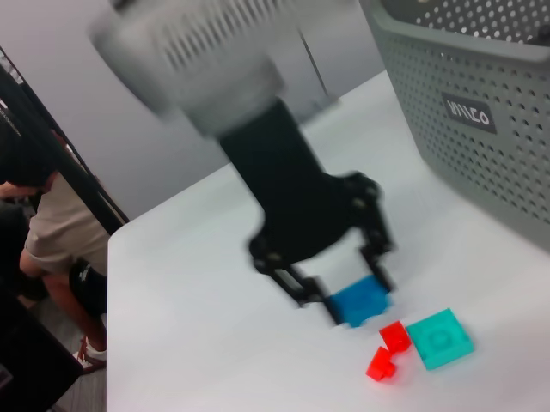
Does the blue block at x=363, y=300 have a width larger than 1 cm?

yes

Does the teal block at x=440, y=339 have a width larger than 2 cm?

yes

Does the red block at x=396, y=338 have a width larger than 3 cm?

no

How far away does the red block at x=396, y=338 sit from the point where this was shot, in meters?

0.341 m

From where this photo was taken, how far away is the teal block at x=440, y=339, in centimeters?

32.8 cm

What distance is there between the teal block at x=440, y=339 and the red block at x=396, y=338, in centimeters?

2.8 cm

